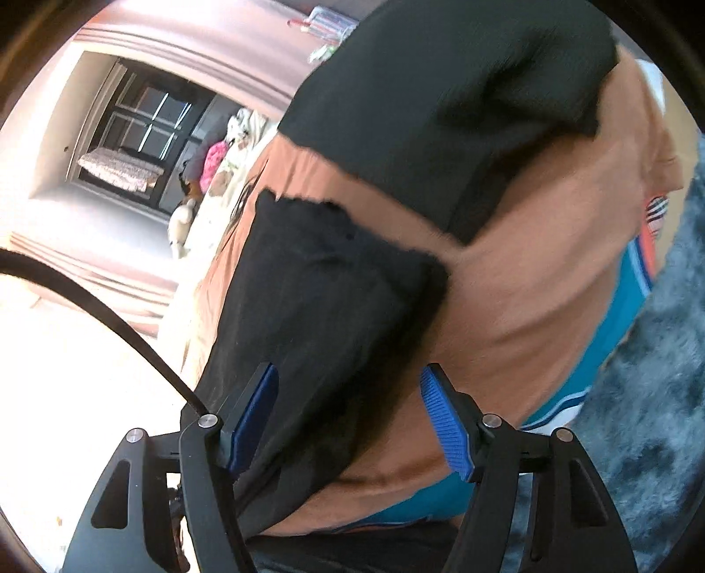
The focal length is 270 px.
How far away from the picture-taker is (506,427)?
6.3 centimetres

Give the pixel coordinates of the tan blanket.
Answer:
(529, 273)

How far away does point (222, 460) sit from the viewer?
5.8 centimetres

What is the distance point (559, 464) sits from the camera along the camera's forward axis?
0.04 m

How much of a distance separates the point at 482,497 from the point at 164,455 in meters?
0.08

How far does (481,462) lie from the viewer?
0.05 metres

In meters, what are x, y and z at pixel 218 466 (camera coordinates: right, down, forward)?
(-0.033, 0.042, 0.056)

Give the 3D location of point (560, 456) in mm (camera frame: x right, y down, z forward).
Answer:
(53, 39, 46)

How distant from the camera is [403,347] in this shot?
153 mm

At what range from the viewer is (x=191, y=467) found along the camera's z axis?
50 mm

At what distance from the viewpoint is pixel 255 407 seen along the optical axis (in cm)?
8.2

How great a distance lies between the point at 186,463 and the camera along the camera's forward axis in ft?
0.17
